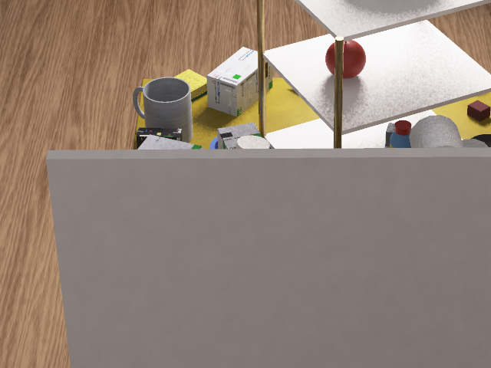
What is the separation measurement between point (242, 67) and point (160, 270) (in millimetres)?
1013

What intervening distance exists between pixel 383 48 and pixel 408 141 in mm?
180

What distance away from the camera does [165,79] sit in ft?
9.417

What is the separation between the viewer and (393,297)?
6.628ft

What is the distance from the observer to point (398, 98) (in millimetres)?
2637

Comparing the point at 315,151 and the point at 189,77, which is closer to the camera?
the point at 315,151

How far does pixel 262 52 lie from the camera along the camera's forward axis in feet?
9.071

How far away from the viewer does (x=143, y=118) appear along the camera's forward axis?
114.32 inches

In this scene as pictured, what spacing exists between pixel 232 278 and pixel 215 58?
8.152 feet

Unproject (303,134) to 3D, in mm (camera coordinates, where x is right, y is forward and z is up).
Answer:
(108, 2875, 93)

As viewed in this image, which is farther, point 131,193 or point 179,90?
point 179,90

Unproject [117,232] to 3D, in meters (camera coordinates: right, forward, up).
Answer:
(-0.163, 1.966, -0.062)

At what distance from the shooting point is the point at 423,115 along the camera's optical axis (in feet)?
9.578

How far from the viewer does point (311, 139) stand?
112.61 inches

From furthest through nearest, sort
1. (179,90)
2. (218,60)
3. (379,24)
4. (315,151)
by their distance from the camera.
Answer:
(218,60), (179,90), (379,24), (315,151)

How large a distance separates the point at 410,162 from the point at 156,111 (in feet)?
3.270

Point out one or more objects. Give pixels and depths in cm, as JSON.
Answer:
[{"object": "box", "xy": [236, 83], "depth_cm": 290.7}]

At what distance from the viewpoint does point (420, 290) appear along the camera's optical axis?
6.602 feet
